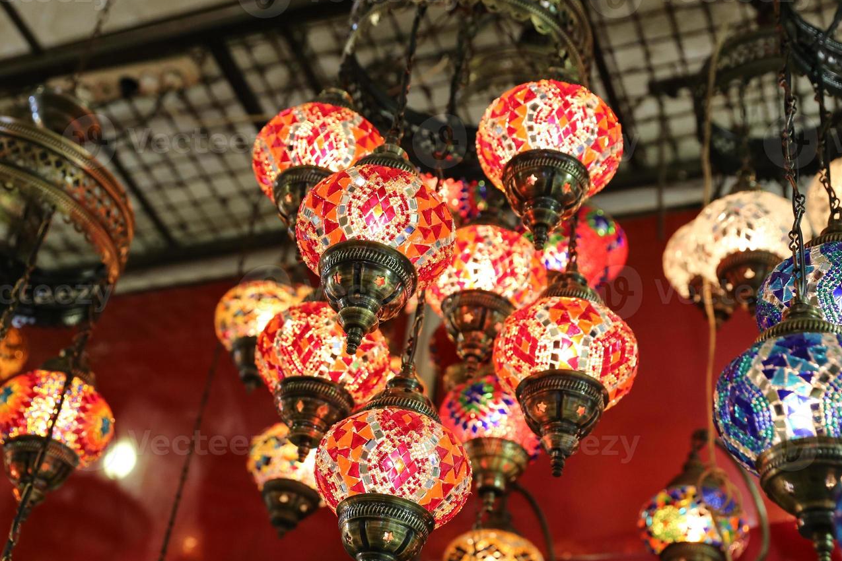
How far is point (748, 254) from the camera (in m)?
2.96
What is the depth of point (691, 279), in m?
3.19
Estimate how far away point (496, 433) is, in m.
2.79
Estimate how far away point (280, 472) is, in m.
3.08
